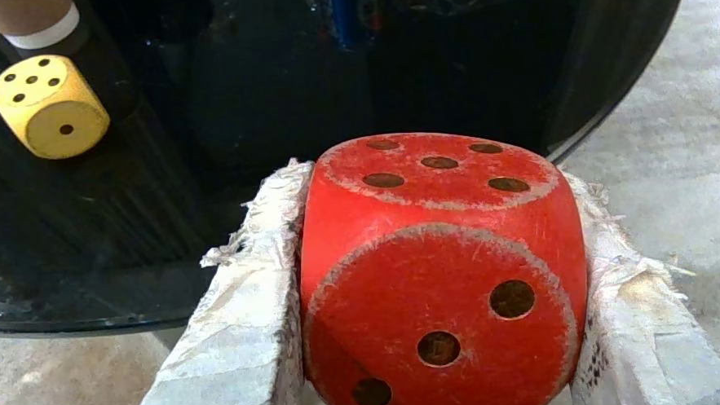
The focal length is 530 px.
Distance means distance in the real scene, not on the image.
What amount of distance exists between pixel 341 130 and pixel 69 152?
182mm

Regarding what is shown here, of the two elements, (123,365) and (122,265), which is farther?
(123,365)

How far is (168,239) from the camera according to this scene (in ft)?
1.06

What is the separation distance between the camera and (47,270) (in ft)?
1.04

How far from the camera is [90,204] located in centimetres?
34.4

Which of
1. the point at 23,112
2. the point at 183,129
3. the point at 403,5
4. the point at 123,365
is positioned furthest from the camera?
the point at 123,365

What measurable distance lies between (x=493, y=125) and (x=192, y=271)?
212 millimetres

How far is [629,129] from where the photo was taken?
860 mm

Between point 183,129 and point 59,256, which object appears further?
point 183,129

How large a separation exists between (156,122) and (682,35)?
0.99m

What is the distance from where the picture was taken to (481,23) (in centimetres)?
40.7

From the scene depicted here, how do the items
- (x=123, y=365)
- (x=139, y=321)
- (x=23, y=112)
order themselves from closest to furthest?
1. (x=139, y=321)
2. (x=23, y=112)
3. (x=123, y=365)

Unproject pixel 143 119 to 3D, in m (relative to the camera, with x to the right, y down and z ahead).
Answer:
(-0.153, -0.059, 0.382)

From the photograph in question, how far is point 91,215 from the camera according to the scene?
338 mm

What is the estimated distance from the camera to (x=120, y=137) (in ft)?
1.23

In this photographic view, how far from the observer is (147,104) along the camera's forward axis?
1.282 ft

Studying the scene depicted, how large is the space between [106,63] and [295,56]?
149 millimetres

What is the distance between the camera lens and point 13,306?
1.005 feet

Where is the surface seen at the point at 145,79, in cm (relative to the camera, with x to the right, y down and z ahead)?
(-16.1, -9.2, 40.6)

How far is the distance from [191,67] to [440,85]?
0.19 metres

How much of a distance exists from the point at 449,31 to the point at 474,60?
0.04 metres

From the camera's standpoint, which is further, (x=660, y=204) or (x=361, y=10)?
(x=660, y=204)

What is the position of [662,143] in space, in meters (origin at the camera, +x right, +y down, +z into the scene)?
(0.494, -0.096, 0.837)
